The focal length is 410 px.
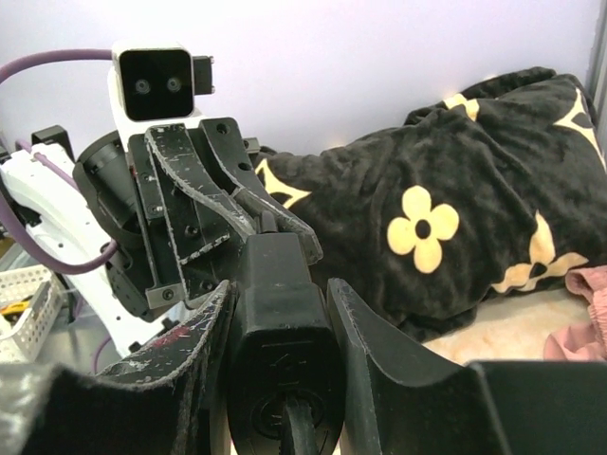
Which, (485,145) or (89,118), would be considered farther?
(89,118)

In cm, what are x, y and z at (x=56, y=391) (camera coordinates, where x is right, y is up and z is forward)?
(-2.2, -1.5, 3.6)

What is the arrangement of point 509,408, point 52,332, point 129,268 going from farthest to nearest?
point 52,332
point 129,268
point 509,408

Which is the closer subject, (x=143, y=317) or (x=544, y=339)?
(x=143, y=317)

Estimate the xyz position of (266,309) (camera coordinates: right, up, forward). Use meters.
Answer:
(-0.009, -0.020, 0.101)

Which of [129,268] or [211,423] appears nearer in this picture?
[211,423]

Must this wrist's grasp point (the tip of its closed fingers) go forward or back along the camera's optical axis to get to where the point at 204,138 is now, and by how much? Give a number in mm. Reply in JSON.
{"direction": "forward", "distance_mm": 78}

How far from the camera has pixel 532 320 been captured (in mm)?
613

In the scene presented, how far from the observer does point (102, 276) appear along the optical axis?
0.456 metres

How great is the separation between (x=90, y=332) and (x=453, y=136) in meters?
0.701

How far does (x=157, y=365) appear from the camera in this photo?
0.239 feet

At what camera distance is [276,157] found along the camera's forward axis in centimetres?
63.4

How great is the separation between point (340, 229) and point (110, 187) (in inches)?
13.19

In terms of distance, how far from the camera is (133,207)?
0.916ft

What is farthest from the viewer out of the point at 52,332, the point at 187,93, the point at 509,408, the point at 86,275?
the point at 52,332

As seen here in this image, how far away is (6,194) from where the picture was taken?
0.435m

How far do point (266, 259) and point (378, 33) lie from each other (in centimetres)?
62.5

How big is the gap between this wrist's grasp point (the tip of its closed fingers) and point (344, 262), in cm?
41.1

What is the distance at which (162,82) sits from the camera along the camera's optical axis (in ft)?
0.768

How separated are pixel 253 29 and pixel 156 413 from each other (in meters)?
0.662

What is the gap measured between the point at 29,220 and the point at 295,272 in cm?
45.2

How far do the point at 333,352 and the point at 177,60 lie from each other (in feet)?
0.658

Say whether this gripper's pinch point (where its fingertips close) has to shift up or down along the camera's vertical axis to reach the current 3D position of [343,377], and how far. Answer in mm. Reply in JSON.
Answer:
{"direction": "down", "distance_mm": 17}

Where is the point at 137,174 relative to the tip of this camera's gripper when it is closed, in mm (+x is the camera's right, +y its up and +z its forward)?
(-84, 50, 69)

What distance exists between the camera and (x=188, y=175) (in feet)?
0.668

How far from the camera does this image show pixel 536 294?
655 mm

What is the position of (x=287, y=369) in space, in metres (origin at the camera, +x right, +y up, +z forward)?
(-0.004, -0.033, 0.095)
